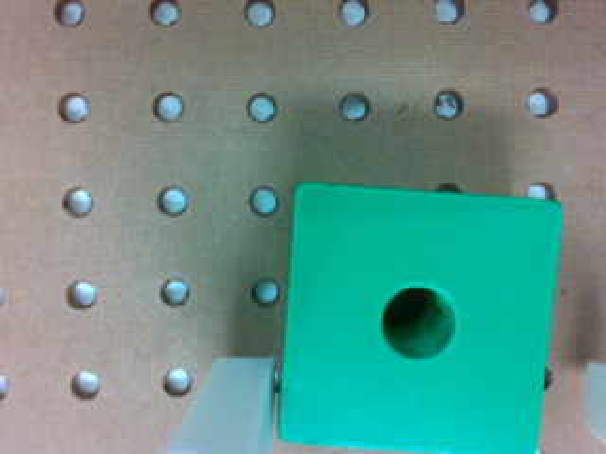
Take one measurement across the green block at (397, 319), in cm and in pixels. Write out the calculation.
True size ≈ 5.9 cm
Edges: (286, 311), (549, 331)
Size in the image = √((549 - 286)² + (331 - 311)²) = 264 px
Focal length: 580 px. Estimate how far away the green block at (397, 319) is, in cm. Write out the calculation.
Distance = focal length × true size / size in the image = 580 × 5.9 / 264 = 13.0 cm
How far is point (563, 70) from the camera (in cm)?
15.8
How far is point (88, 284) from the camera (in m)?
0.161
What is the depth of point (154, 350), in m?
0.162
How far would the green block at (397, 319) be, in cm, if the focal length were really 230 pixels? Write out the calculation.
Distance = focal length × true size / size in the image = 230 × 5.9 / 264 = 5.1 cm
